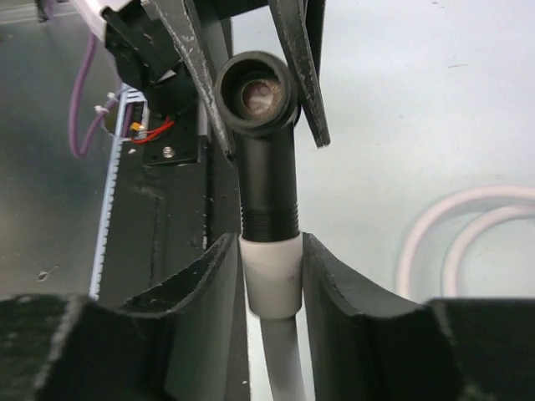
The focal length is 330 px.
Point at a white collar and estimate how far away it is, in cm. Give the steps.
Position in the image: (272, 276)
Endpoints: (246, 279), (301, 276)
Size in pixels = √((301 − 246)² + (279 − 276)²) = 55 px
Actual size ≈ 2.0 cm
Depth = focal length × actual size / size in pixels = 330 × 2.0 / 55 = 12.0 cm
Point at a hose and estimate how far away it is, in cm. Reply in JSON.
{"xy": [280, 372], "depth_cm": 13.0}
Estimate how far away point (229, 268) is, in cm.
12.1
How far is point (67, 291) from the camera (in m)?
0.355
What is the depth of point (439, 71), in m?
0.447
